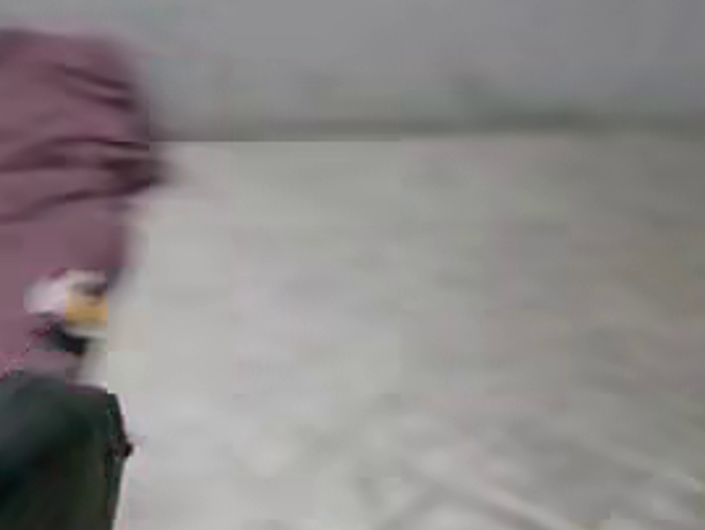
pixel (294,255) distance from lens: 40.4 inches
pixel (286,313) depth value: 36.4 inches
pixel (286,313)–pixel (632,350) distance: 11.5 inches
pixel (659,255) depth: 39.9 inches
